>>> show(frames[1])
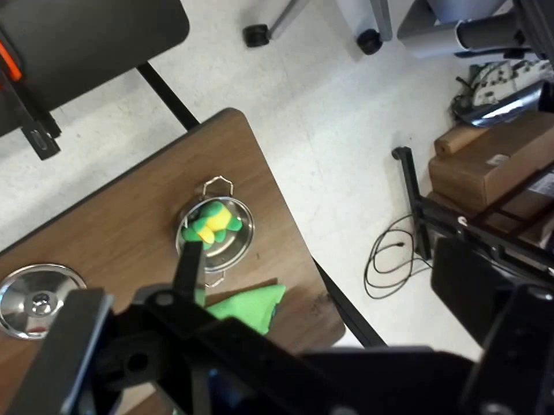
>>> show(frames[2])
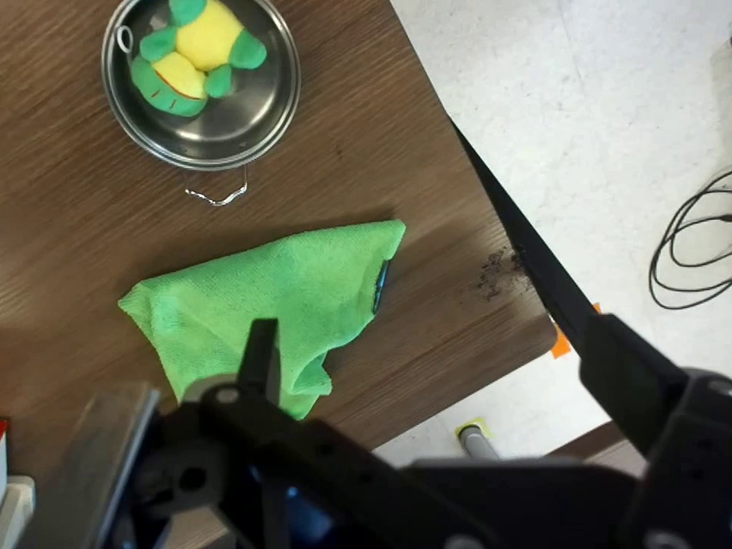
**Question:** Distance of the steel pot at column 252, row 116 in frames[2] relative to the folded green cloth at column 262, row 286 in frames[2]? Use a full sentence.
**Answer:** The steel pot at column 252, row 116 in frames[2] lies at a distance from the folded green cloth at column 262, row 286 in frames[2] of about 10.7 centimetres.

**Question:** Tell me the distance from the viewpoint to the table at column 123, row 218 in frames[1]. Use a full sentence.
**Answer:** The range from the camera to the table at column 123, row 218 in frames[1] is 46.4 centimetres.

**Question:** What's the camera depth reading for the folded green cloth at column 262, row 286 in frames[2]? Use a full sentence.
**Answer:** The folded green cloth at column 262, row 286 in frames[2] lies at roughly 36.3 centimetres from the camera.

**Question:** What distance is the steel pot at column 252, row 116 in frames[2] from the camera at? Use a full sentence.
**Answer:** The range from the camera to the steel pot at column 252, row 116 in frames[2] is 32.4 centimetres.

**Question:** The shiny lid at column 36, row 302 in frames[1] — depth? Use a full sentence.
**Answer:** In camera coordinates, the shiny lid at column 36, row 302 in frames[1] has a depth of 44.6 centimetres.

